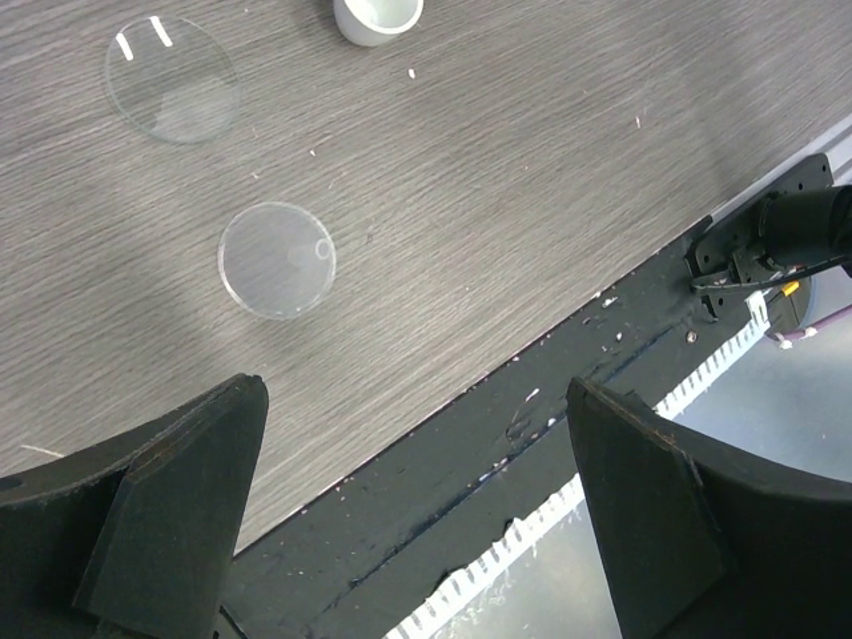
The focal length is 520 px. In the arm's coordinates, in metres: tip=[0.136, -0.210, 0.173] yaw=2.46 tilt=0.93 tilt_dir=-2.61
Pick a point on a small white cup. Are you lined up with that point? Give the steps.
Small white cup: pixel (368, 23)
Spot straight below the gripper: (297, 346)
Gap right in the picture ≈ 0.026 m
Gap up in the picture ≈ 0.164 m
Picture right, in the arm's axes = (cos(yaw), sin(yaw)) = (cos(2.46), sin(2.46)) = (-0.777, 0.630)
Picture up, in the arm's axes = (-sin(yaw), cos(yaw)) = (-0.630, -0.777)
Move = gap right × picture right + gap up × picture up = 0.026 × (-0.777, 0.630) + 0.164 × (-0.630, -0.777) = (-0.124, -0.111) m
Target = tip + move = (0.136, -0.210) + (-0.124, -0.111) = (0.012, -0.321) m
Distance to move = √((-0.124)² + (-0.111)²) = 0.166 m
Lined up (within 0.02 m)? 0.166 ≥ 0.02, so no
